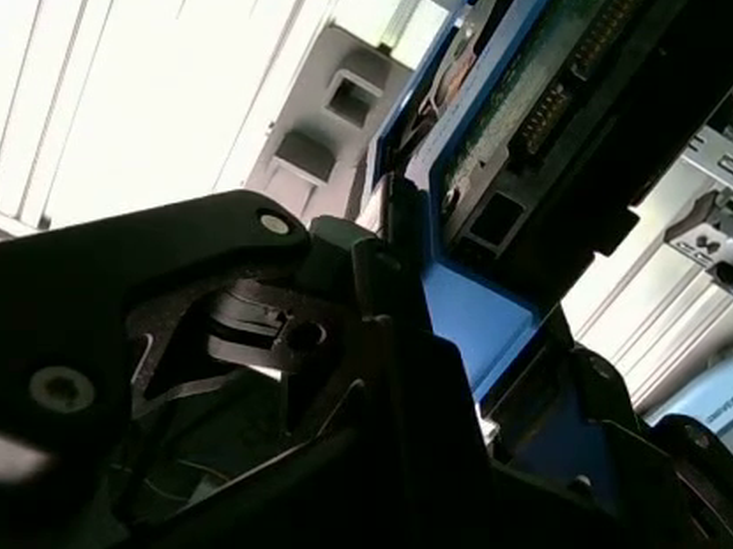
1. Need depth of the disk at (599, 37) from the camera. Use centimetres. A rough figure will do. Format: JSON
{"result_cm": 12}
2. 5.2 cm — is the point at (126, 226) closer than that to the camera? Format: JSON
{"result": false}
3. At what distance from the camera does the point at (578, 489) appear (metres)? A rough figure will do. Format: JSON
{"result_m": 0.10}
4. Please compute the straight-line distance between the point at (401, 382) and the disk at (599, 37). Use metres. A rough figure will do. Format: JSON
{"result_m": 0.07}
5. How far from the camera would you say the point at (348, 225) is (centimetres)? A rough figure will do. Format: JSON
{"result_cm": 13}
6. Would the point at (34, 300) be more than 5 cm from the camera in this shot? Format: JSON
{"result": true}
